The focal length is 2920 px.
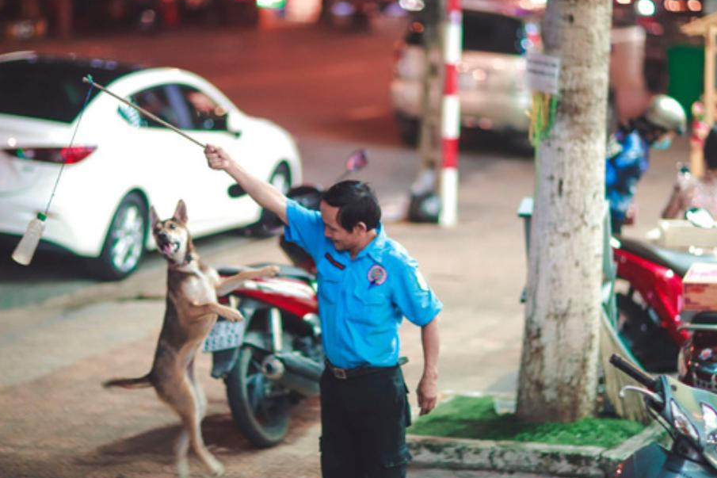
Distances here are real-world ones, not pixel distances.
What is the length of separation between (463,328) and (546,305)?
5.21 m

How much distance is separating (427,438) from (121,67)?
9.31m

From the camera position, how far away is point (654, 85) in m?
51.0

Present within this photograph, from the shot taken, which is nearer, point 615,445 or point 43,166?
point 615,445

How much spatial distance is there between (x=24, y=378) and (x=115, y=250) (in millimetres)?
4689

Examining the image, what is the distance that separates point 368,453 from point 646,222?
16812 millimetres

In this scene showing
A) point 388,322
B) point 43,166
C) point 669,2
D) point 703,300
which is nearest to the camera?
point 388,322

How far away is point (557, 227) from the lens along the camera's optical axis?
13956mm

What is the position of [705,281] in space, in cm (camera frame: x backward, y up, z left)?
(-1256, -18, -149)

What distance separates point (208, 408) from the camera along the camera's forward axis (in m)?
15.8

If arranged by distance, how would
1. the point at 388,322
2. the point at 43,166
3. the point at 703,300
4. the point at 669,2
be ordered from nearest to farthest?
the point at 388,322
the point at 703,300
the point at 43,166
the point at 669,2

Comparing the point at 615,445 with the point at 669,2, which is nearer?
the point at 615,445

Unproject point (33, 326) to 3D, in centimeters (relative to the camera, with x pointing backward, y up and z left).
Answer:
(-1896, -56, 210)

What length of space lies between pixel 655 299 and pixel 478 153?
2096 cm

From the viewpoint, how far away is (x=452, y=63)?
26013mm

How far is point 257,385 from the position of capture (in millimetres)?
14276

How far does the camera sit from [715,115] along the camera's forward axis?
25553mm

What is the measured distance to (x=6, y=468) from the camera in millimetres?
13669

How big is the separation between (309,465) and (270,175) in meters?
11.9

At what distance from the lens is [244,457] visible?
46.4 feet

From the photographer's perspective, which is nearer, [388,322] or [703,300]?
[388,322]

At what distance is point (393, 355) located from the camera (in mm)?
10395

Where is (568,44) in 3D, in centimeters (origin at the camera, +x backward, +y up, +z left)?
(-1385, 92, -100)
